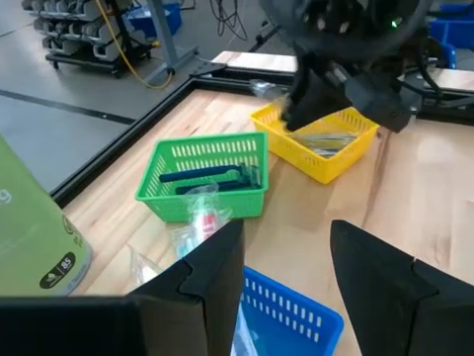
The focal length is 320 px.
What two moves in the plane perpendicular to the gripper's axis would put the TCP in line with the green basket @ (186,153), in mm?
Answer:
115 mm left, then 62 mm down
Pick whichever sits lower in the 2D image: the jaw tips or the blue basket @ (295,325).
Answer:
the blue basket @ (295,325)
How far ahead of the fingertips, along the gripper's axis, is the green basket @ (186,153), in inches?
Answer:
roughly 13.2 in
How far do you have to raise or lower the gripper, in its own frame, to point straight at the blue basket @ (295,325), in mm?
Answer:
164 mm down
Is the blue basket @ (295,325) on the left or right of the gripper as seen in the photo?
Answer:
right
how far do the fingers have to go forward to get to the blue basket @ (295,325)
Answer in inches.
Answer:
roughly 5.0 in
